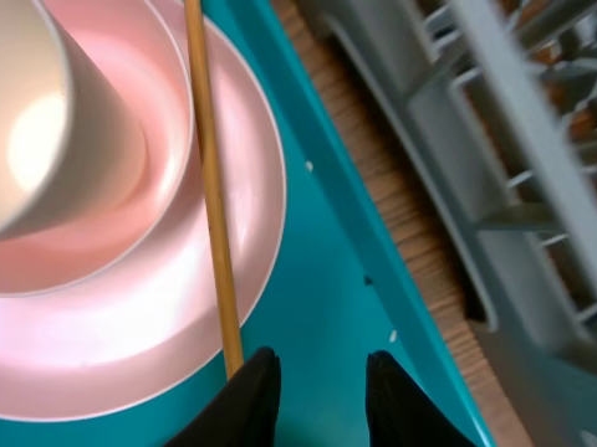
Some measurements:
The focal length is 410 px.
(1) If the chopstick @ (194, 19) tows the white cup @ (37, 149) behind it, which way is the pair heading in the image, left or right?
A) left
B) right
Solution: B
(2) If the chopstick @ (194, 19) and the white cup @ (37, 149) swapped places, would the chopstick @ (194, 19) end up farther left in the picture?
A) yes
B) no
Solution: A
